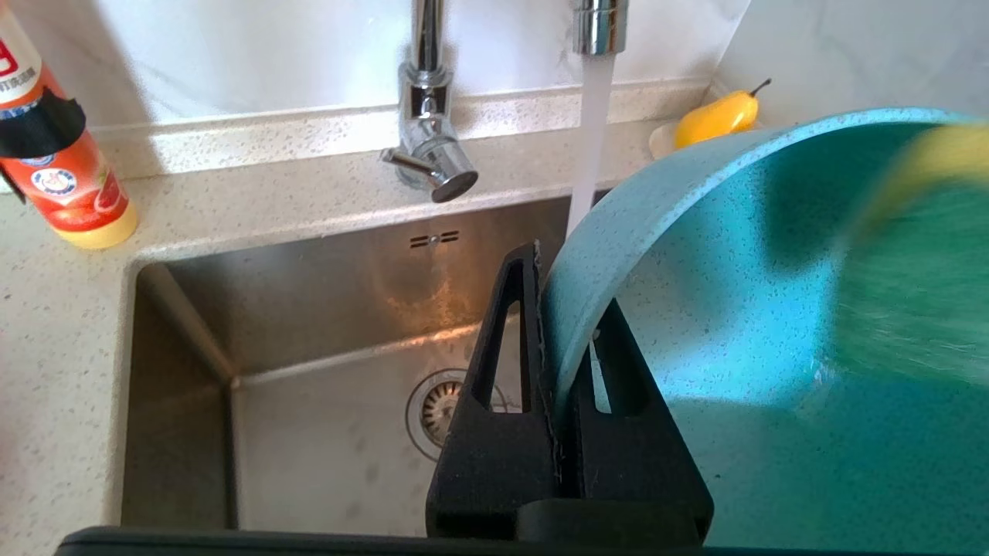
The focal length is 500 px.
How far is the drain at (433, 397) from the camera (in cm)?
57.3
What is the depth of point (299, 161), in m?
0.48
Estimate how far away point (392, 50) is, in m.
0.46
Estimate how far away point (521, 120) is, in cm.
54.5
